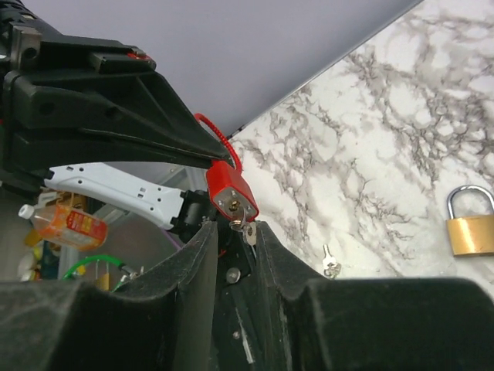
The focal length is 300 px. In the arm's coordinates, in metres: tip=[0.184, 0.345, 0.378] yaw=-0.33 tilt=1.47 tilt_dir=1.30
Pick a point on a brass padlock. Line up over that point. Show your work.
Brass padlock: pixel (471, 232)
Where the gripper would land: (373, 328)
Gap right in the picture ≈ 0.151 m
Gap up in the picture ≈ 0.099 m
Picture right, in the arm's axes = (cos(yaw), sin(yaw)) = (cos(-0.33), sin(-0.33)) = (0.946, -0.324)
Picture up, in the arm's axes = (-sin(yaw), cos(yaw)) = (0.324, 0.946)
Move = gap right × picture right + gap up × picture up = 0.151 × (0.946, -0.324) + 0.099 × (0.324, 0.946) = (0.175, 0.045) m
New position = tip + move = (0.184, 0.345) + (0.175, 0.045) = (0.359, 0.390) m
Length of the move = √(0.175² + 0.045²) = 0.181 m
Lined up before the move (within 0.02 m)? 0.181 ≥ 0.02, so no
